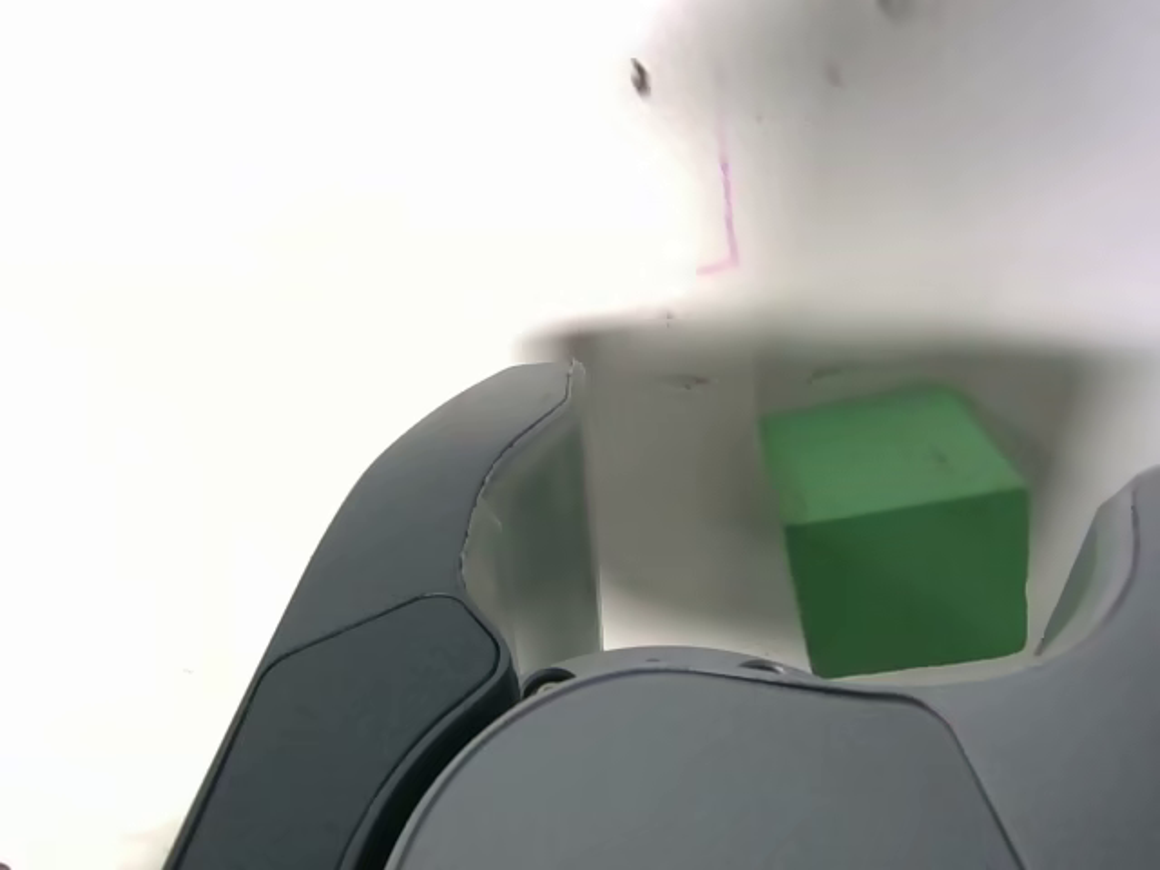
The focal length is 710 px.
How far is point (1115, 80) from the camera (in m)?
0.117
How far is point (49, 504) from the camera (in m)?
0.194
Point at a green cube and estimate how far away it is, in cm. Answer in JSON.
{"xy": [903, 508], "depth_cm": 11.1}
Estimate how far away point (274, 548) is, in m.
0.193
